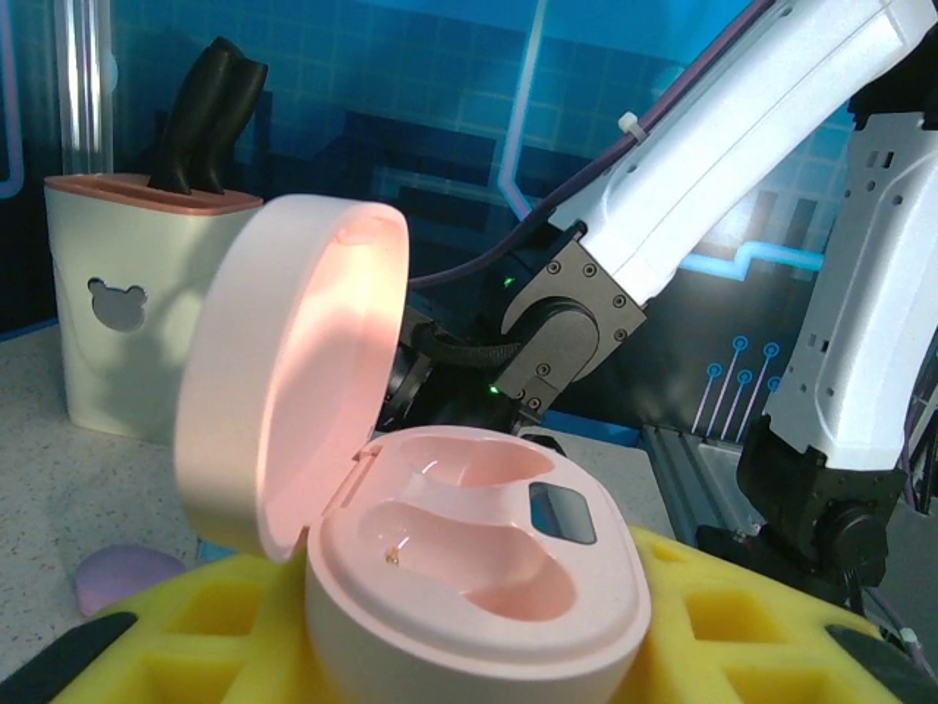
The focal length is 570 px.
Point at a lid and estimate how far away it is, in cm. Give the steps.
Pixel: (290, 286)
Opposite edges: (239, 549), (333, 198)
Size in the image = √((333 - 239)² + (549 - 198)²) = 363 px
Actual size ≈ 4.4 cm
Depth = focal length · actual size / size in the image = 570 · 4.4 / 363 = 6.9 cm
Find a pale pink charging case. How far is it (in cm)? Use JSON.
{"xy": [441, 600], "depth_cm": 6.2}
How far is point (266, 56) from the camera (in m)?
0.64
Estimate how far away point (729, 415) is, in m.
0.69
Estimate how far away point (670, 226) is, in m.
0.27
